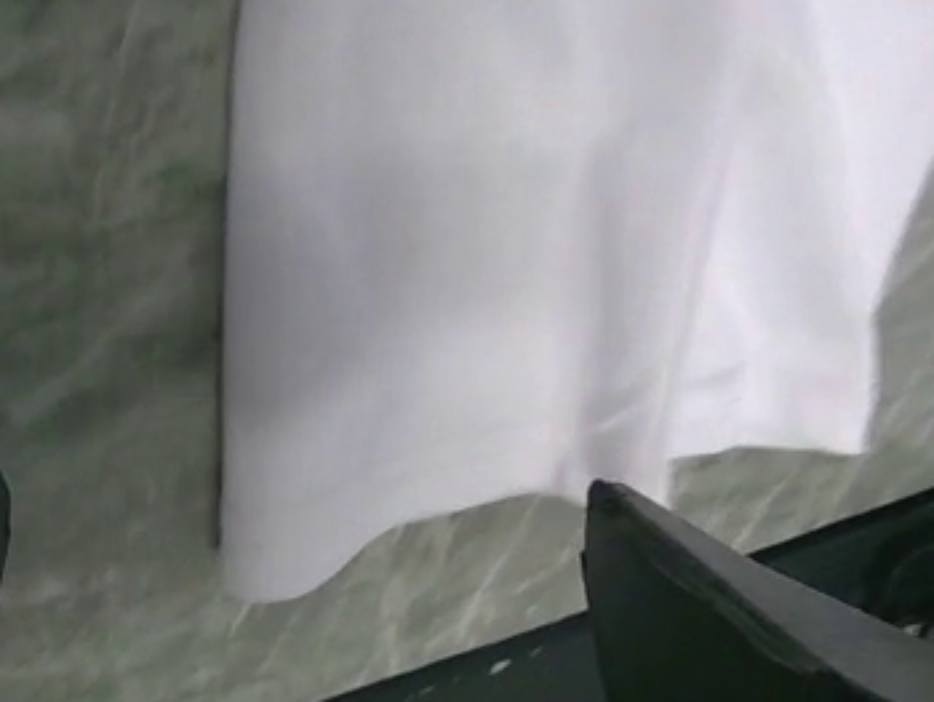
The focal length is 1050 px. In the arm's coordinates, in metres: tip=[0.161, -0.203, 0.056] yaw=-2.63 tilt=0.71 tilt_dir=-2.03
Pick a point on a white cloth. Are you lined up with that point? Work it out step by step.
White cloth: pixel (617, 9)
Going straight down, the gripper lands at: (150, 371)
Error right in the picture ≈ 0.101 m
Error up in the picture ≈ 0.052 m
Picture right, in the arm's axes = (cos(yaw), sin(yaw)) = (cos(-2.63), sin(-2.63)) = (-0.872, -0.490)
Picture up, in the arm's axes = (-sin(yaw), cos(yaw)) = (0.490, -0.872)
Move = error right · picture right + error up · picture up = 0.101 · (-0.872, -0.490) + 0.052 · (0.490, -0.872) = (-0.063, -0.095) m
Target = tip + move = (0.161, -0.203) + (-0.063, -0.095) = (0.098, -0.298) m
Distance to move = √((-0.063)² + (-0.095)²) = 0.114 m
Lined up (within 0.02 m)? 0.114 ≥ 0.02, so no
